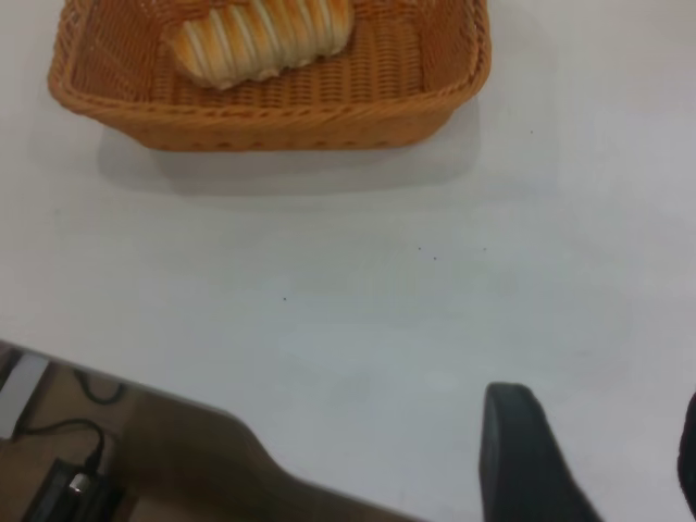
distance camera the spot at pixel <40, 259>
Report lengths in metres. approx. 0.473 m
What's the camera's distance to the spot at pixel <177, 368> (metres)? approx. 0.434 m
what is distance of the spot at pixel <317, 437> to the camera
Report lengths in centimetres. approx. 41.1 cm
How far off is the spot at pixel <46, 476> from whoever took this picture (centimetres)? approx. 112.3 cm
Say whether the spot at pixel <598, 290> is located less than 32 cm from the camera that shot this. no
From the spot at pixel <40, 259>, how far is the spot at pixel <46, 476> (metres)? approx. 0.795 m
